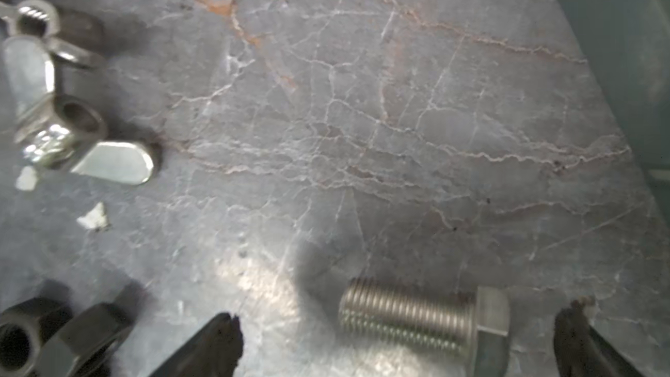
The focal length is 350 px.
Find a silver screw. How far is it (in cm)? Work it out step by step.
Position in the image: (426, 324)
Opposite edges: (338, 313), (510, 340)
Size in the image = √((510 - 338)² + (340 - 313)²) = 174 px
Physical size ≈ 5.5 cm
Depth = focal length · physical size / size in the image = 350 · 5.5 / 174 = 11.1 cm
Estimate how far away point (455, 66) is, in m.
0.120
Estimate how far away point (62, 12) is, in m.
0.117
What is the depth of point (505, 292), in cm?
11.6
